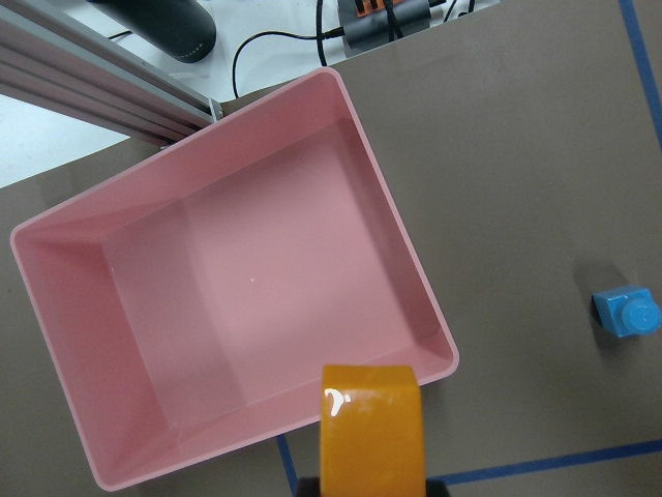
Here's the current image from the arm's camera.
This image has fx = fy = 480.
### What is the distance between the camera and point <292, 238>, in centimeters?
Estimated at 46.6cm.

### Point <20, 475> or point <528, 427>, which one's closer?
I'd say point <528, 427>.

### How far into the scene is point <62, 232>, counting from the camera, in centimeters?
Around 46.0cm.

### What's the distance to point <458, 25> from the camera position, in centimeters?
Estimated at 42.9cm.

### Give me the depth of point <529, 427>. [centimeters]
42.1cm from the camera.

